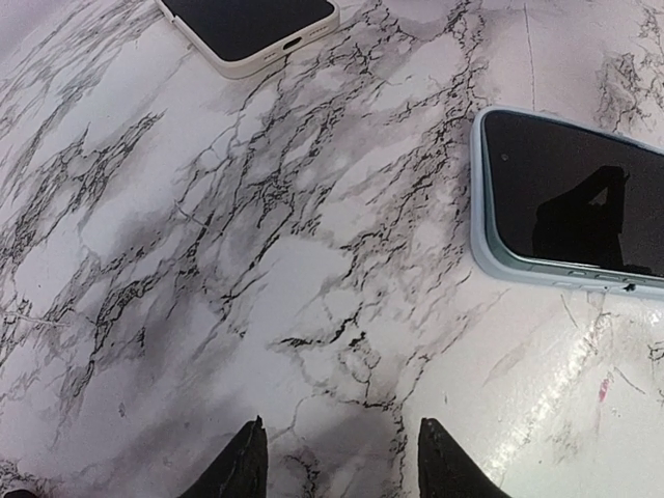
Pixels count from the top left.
Q1. Estimate how far from the lens the spot at [625, 147] is.
A1. Its depth is about 11.8 cm.

Q2. Identify whichever of the spot at [302, 122] and the spot at [408, 405] lies farther from the camera.
A2. The spot at [302, 122], by depth.

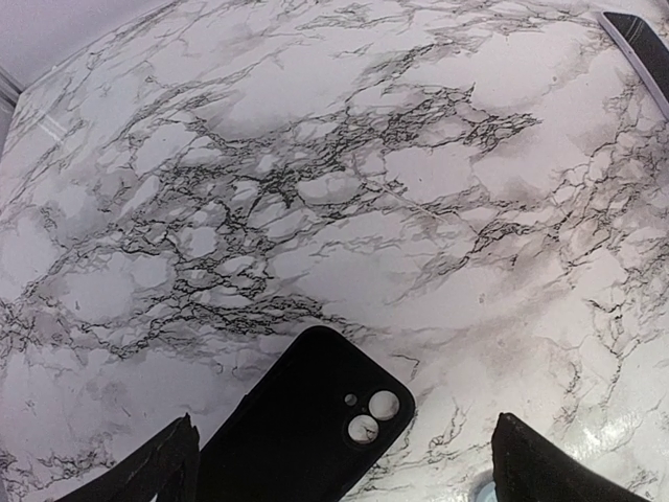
Q3. Estimate how far from the lens the spot at [352, 65] is.
A3. Its depth is about 24.9 cm.

Q4. Identify whichever of the spot at [527, 211] and the spot at [313, 118] lies farther from the camera.
A4. The spot at [313, 118], by depth.

